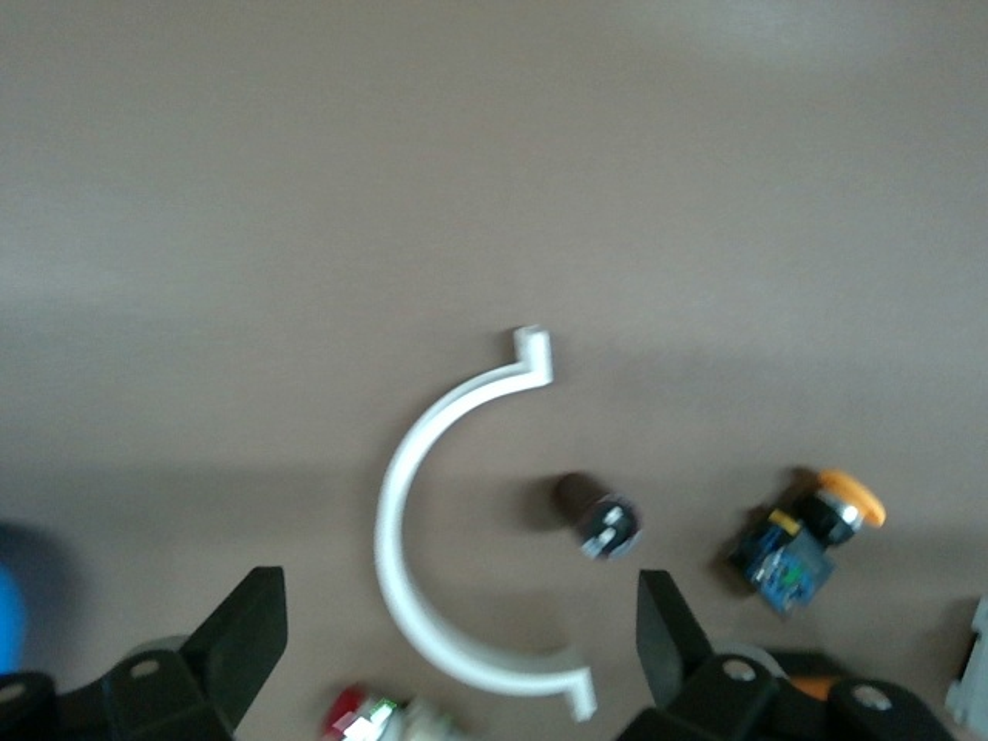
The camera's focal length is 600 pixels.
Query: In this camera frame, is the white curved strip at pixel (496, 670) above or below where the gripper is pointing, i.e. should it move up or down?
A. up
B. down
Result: B
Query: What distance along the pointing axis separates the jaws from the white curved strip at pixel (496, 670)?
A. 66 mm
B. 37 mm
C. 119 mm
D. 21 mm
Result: C
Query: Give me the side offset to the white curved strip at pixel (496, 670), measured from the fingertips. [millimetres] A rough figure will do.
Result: 9 mm right
